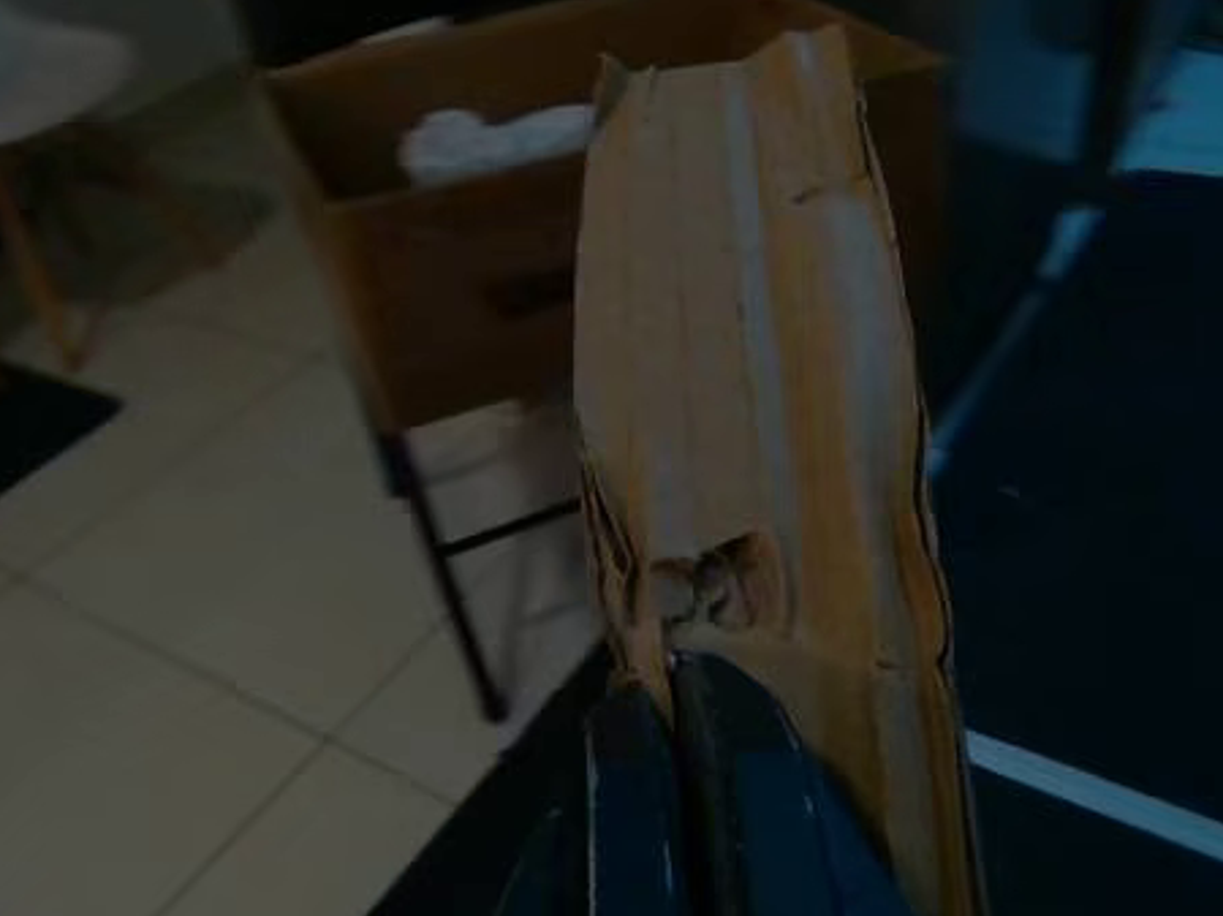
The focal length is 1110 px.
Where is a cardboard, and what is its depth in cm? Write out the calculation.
Pixel: (743, 365)
Endpoints: (599, 587), (933, 539)
Apparent size = √((933 − 599)² + (587 − 539)²) = 337 px
Actual size ≈ 3.7 cm
Distance = focal length × actual size / apparent size = 1110 × 3.7 / 337 = 12.2 cm
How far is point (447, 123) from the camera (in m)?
0.84
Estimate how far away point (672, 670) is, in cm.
11.5
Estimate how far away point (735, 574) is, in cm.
12.0
